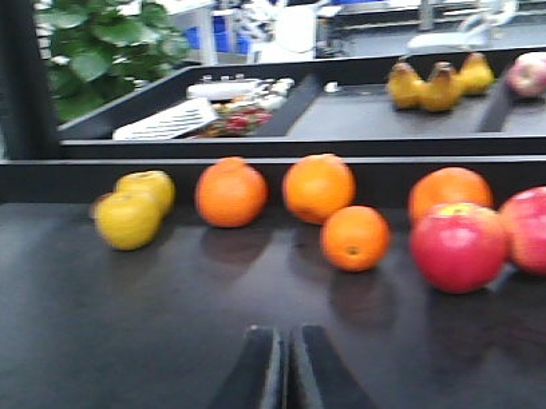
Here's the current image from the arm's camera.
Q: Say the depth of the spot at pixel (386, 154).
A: Approx. 102.4 cm
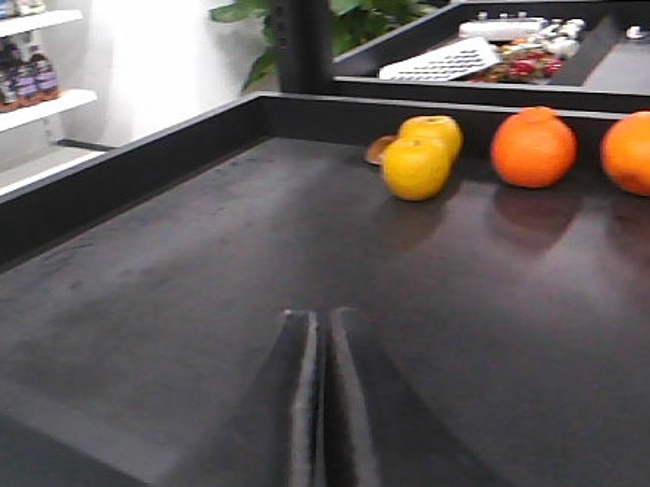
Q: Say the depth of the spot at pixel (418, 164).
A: Approx. 86.2 cm
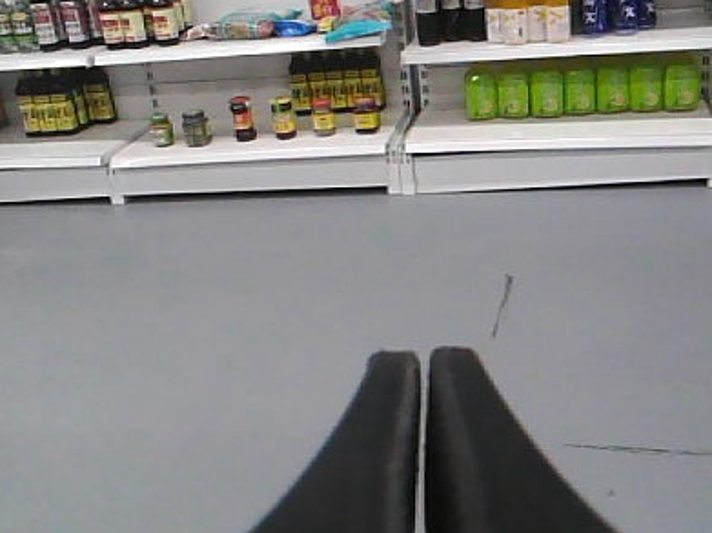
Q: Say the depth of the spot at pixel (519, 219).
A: Approx. 242.5 cm
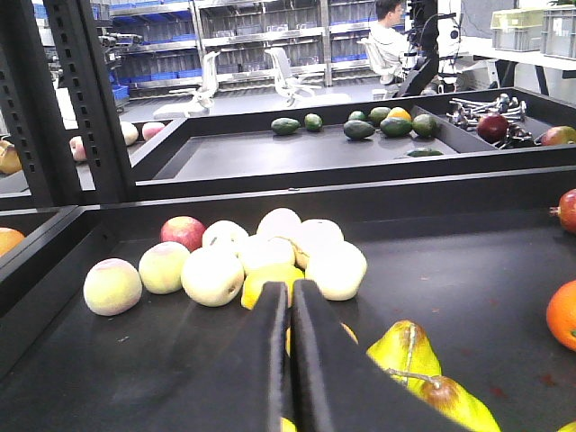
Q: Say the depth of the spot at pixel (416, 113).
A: Approx. 149.6 cm
